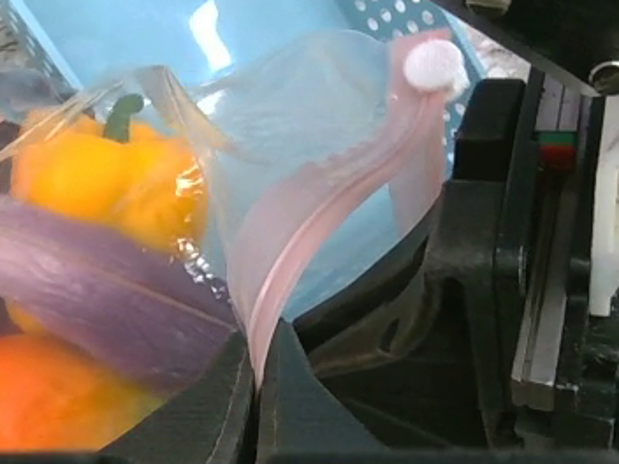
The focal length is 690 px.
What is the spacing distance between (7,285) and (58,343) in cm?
2.3

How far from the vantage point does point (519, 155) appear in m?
0.131

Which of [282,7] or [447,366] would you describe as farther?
[282,7]

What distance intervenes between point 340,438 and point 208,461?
0.017 meters

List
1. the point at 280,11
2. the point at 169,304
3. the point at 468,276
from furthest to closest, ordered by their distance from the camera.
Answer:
the point at 280,11 → the point at 169,304 → the point at 468,276

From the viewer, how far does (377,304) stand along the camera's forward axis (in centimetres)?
18.2

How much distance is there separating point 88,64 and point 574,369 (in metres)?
0.354

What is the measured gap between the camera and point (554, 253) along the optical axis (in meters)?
0.126

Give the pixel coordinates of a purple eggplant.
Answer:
(64, 276)

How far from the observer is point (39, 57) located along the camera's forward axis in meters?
0.349

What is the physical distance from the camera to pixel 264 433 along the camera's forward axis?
0.086m

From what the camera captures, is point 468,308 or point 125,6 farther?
point 125,6

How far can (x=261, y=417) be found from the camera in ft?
0.302

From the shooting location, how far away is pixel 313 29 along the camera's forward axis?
18.16 inches

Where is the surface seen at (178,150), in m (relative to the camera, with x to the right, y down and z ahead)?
(-0.043, -0.027, 0.226)

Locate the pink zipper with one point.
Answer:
[327, 199]

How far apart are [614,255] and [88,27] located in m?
0.357

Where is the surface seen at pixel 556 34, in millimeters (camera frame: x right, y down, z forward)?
(34, -27, 95)

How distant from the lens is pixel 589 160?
0.128 m

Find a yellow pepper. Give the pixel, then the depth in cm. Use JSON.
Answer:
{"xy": [90, 171], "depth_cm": 22.8}
